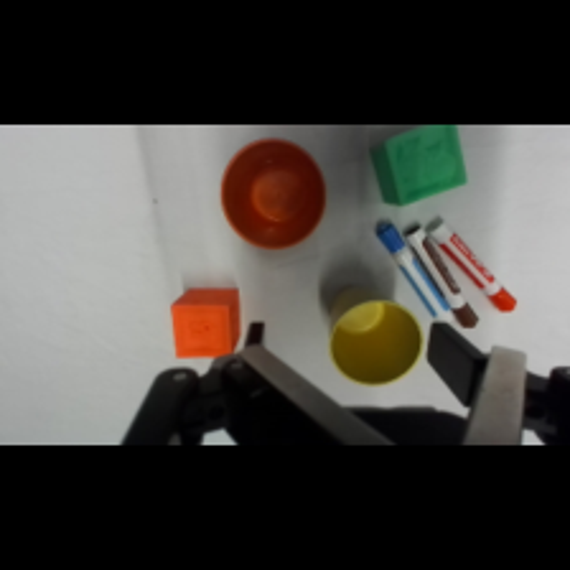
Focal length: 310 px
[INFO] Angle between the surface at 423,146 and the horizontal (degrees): 1
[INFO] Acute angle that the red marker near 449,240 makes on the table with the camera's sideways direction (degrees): 44
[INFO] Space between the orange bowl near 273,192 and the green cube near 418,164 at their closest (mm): 56
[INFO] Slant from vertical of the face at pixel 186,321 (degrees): 86
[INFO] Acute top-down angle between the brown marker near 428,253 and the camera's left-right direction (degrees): 54
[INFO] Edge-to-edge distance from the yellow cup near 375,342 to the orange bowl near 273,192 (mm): 69
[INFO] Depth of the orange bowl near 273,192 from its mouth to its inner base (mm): 77
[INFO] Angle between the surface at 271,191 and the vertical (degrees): 89
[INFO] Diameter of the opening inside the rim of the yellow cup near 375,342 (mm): 74
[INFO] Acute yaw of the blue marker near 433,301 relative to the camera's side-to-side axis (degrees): 53
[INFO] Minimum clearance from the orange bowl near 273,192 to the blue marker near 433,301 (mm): 66
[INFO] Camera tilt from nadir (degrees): 15
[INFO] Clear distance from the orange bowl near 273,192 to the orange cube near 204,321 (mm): 66
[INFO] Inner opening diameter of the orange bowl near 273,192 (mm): 75
